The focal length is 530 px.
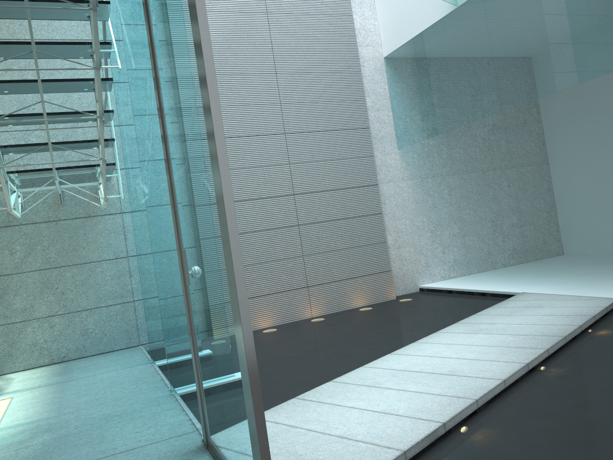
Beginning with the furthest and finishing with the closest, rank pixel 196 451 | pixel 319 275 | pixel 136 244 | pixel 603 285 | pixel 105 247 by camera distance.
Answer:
pixel 319 275 > pixel 105 247 > pixel 603 285 > pixel 136 244 > pixel 196 451

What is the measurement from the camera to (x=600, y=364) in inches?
103

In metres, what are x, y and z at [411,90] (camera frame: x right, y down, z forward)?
(1.13, -1.30, 5.72)

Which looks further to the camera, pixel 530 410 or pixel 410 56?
pixel 410 56

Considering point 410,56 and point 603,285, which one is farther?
point 410,56

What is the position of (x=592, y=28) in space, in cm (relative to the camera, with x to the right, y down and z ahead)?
(201, -128, 372)

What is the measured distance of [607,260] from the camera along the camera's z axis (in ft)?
19.1

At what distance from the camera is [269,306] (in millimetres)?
5114

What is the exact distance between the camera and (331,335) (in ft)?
14.1

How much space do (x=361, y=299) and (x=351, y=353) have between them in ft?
6.36

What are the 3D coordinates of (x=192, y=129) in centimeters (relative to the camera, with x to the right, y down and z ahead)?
(-37, -27, 171)

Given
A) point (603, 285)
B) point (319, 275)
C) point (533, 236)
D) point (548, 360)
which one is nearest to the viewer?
point (548, 360)

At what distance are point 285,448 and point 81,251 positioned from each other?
131 inches

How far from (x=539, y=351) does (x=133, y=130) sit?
2.62 meters

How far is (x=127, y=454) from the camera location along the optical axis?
2.19 metres

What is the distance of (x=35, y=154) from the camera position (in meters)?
4.60

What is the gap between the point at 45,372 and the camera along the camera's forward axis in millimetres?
4200

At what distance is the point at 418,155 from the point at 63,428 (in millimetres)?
4662

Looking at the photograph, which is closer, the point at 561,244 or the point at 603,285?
the point at 603,285

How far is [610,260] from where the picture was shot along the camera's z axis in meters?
5.75

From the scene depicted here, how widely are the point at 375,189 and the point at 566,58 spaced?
2306 millimetres

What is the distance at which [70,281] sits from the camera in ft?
15.2

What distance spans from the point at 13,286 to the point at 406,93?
14.0 ft
